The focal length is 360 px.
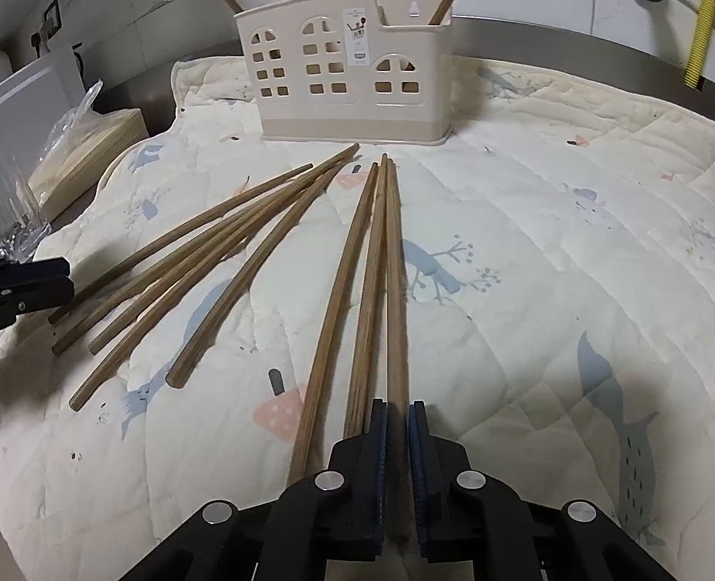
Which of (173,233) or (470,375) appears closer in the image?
(470,375)

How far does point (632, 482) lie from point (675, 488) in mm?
22

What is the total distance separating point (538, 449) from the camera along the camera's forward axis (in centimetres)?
10.6

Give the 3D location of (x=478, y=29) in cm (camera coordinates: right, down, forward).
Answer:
(11.4, -27.2, 28.3)

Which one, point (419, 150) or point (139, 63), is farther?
point (139, 63)

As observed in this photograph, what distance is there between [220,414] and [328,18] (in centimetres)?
28.4

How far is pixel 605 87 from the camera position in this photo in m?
0.259

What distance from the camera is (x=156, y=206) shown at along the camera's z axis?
0.925 feet

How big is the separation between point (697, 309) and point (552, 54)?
285 mm

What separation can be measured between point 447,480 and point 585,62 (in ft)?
1.286

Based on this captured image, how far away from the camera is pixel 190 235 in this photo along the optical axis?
0.786 feet

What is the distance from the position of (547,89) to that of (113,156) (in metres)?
0.585

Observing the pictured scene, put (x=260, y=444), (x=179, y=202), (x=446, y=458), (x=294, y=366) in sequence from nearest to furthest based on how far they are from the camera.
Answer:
(x=446, y=458), (x=260, y=444), (x=294, y=366), (x=179, y=202)

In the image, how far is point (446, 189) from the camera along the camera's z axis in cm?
23.2

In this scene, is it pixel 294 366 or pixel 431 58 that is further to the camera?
pixel 431 58

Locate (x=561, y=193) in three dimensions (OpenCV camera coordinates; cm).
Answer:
(14.1, -7.2, 22.0)

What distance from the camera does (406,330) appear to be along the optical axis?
153 mm

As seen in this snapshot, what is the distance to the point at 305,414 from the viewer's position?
129 millimetres

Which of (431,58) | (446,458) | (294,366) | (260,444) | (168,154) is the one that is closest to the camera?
(446,458)

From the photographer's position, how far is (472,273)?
0.564 ft

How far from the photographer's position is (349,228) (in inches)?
8.29

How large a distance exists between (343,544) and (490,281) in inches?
5.44

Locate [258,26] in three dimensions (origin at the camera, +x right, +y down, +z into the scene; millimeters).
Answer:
(-95, -239, 253)
